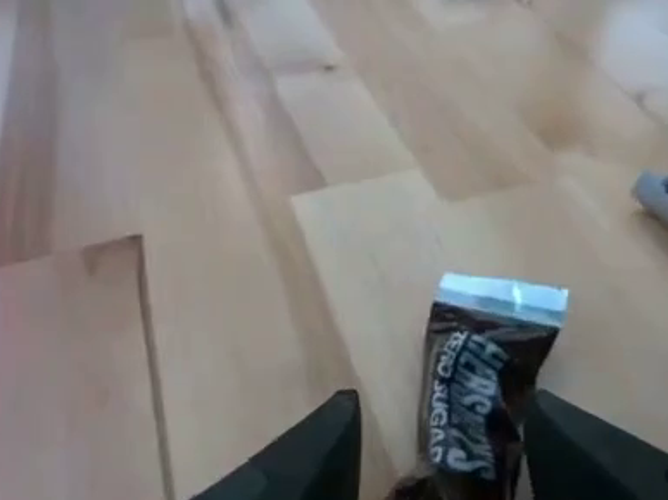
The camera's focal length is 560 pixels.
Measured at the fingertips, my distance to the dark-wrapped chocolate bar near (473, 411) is 0.6 cm.
